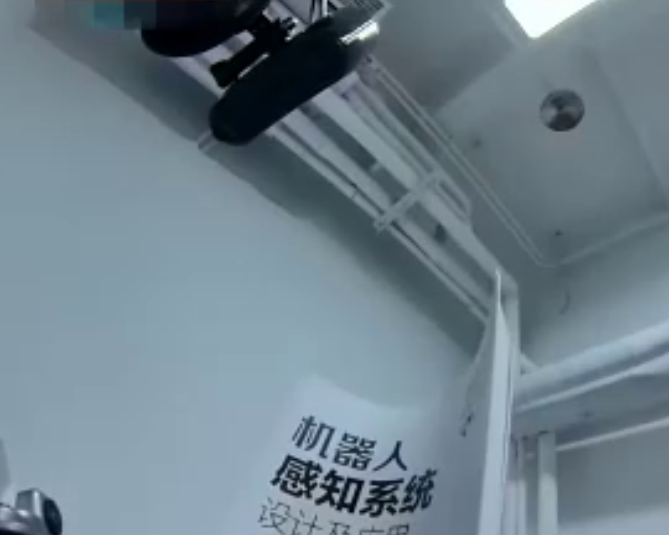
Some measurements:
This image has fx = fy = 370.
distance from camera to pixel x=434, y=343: 1.21 m
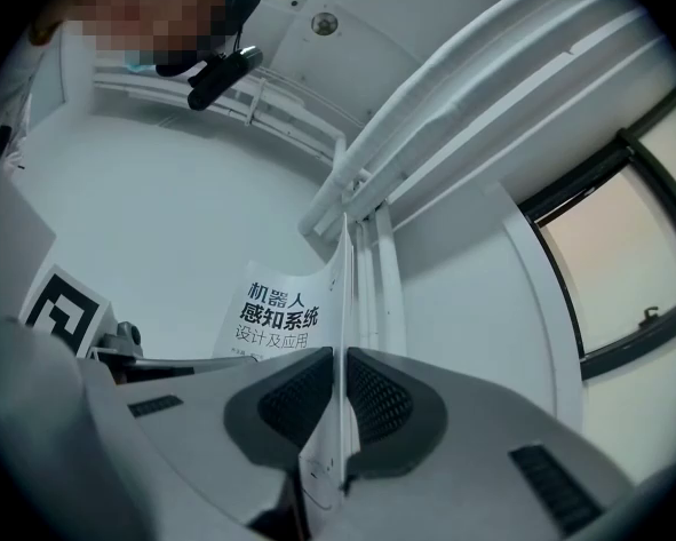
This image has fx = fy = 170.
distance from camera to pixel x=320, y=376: 0.10 m
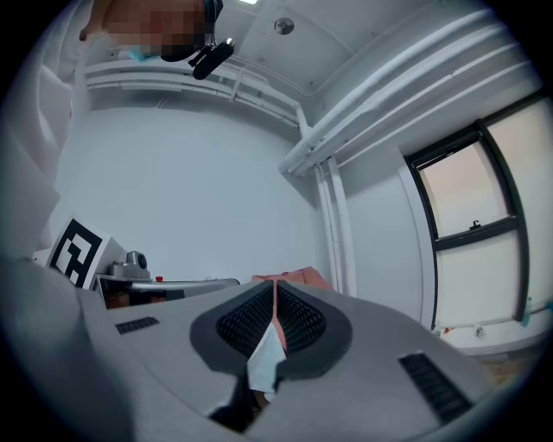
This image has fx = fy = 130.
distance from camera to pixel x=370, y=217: 1.03 m
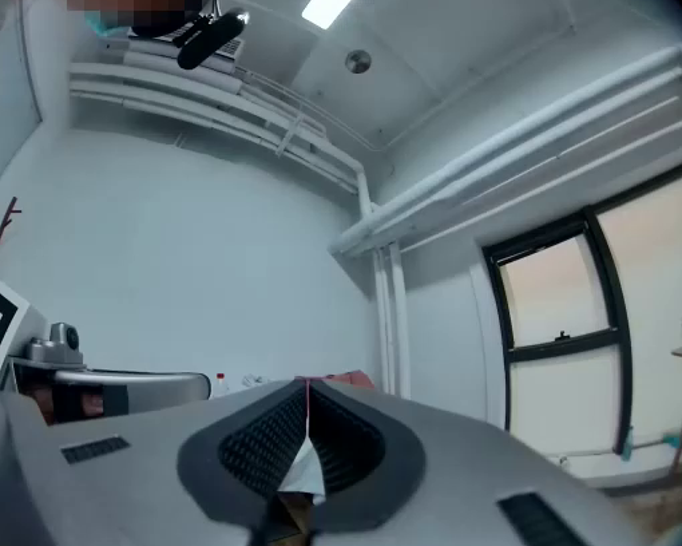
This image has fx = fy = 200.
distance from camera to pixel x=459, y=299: 1.42 m
